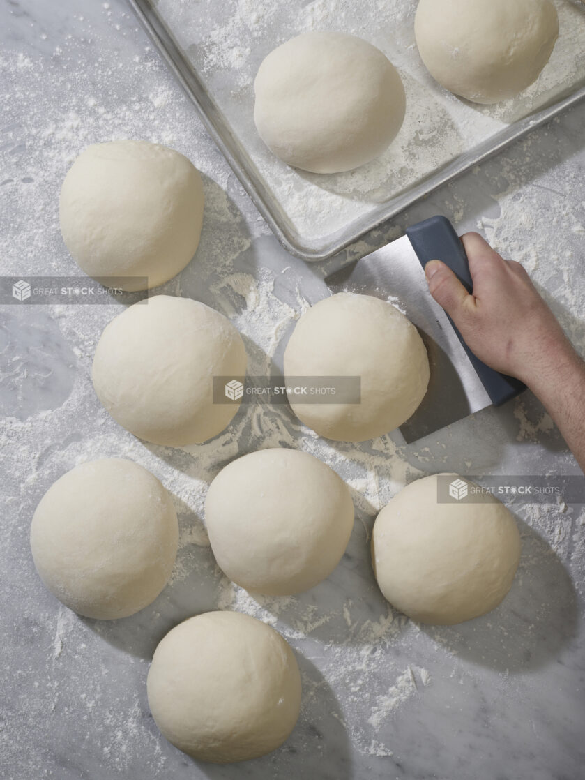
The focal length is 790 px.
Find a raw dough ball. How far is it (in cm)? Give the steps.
Location: (105, 539)
Edge pixels: (96, 617), (113, 458)
Apparent size = sqrt((113 - 96)^2 + (617 - 458)^2) = 160 px
True size ≈ 11.6 cm
Depth = focal length * true size / apparent size = 790 * 11.6 / 160 = 57.3 cm
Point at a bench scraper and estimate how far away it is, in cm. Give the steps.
Location: (431, 324)
Edge pixels: (395, 241), (467, 414)
Apparent size = sqrt((467 - 395)^2 + (414 - 241)^2) = 187 px
True size ≈ 14.5 cm
Depth = focal length * true size / apparent size = 790 * 14.5 / 187 = 61.3 cm
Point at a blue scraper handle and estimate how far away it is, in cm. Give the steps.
Location: (456, 258)
Edge pixels: (427, 219), (505, 400)
Apparent size = sqrt((505 - 427)^2 + (400 - 219)^2) = 197 px
True size ≈ 14.7 cm
Depth = focal length * true size / apparent size = 790 * 14.7 / 197 = 58.9 cm
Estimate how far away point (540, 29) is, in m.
0.576
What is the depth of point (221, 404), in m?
0.586
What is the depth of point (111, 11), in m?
0.624
